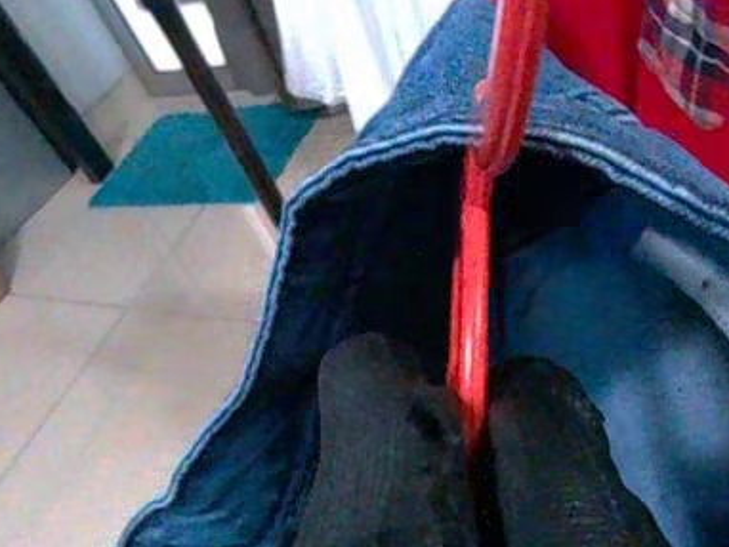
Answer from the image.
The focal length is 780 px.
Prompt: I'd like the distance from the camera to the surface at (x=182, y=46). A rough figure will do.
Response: 66 cm

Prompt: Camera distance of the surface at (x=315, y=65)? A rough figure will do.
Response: 71 cm

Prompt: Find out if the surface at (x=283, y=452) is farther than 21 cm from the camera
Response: nope

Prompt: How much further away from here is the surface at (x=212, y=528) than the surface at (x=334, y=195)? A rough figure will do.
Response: 4 cm

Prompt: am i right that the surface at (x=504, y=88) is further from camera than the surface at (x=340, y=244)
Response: nope

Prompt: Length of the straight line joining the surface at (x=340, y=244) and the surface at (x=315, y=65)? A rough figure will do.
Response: 63 cm

